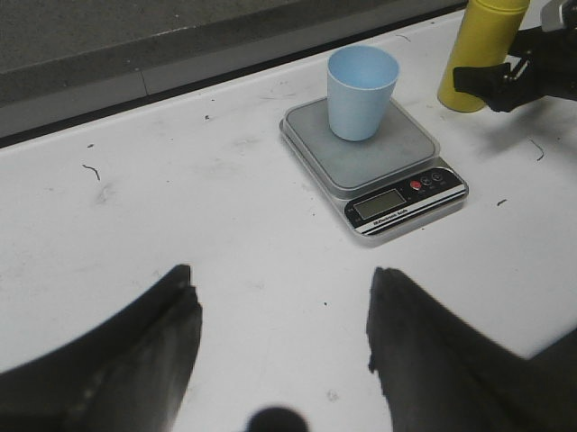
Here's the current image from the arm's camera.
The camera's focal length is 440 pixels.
Input: Give an estimate of the overall length of the cup @ (363, 72). Report lengths in centimeters.
Output: 10.0 cm
Input: Could a parallel gripper set to 3.4 cm close around the cup @ (363, 72)? True or false?
Output: false
Input: how far the bottle @ (491, 22) from the cup @ (363, 72)
Report lengths in centimeters.
Output: 15.4 cm
Input: Range to the scale @ (388, 184) (centimeters)?
Output: 48.1 cm
